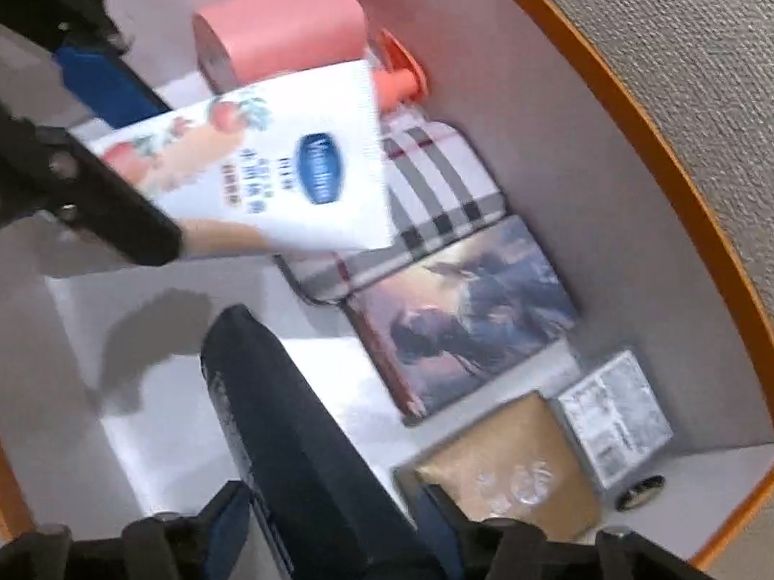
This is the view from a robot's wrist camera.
Would a 3 cm slot accommodate the dark picture booklet located at 483,304 widthwise?
(A) No
(B) Yes
(A) No
How far is the plaid case located at 444,194 located from the dark picture booklet located at 483,304?
(A) 5.6 cm
(B) 9.9 cm
(A) 5.6 cm
What is the depth value of the dark picture booklet located at 483,304?
(A) 23.1 cm
(B) 35.5 cm
(A) 23.1 cm
Give the depth of the plaid case located at 444,194 relative to the camera.
(A) 24.2 cm
(B) 34.4 cm
(A) 24.2 cm
